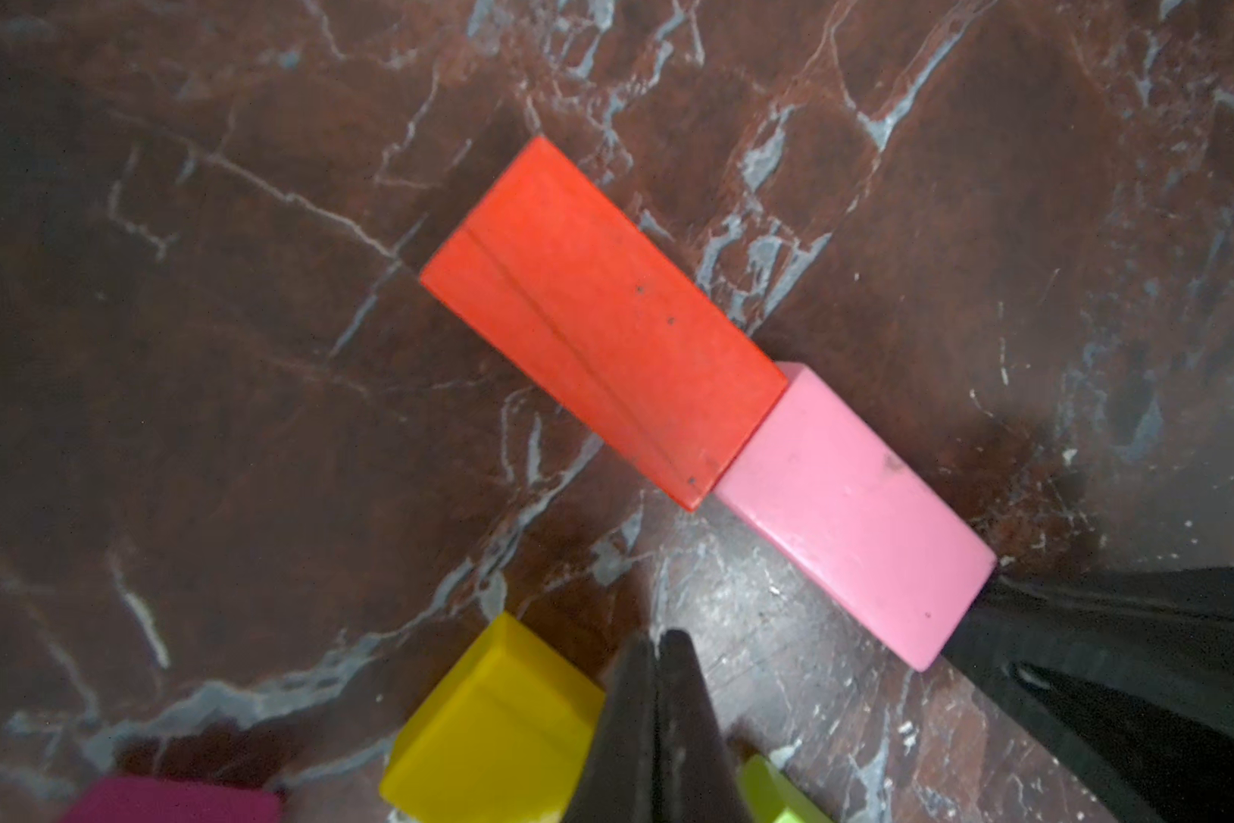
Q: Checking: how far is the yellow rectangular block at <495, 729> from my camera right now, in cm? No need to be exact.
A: About 9 centimetres.
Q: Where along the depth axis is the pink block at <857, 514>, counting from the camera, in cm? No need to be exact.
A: Roughly 10 centimetres.
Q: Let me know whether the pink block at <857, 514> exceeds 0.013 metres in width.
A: Yes
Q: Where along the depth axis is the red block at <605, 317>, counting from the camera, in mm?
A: I'd say 86 millimetres.
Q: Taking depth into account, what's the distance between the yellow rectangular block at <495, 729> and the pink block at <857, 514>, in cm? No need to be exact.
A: About 7 centimetres, straight-line.
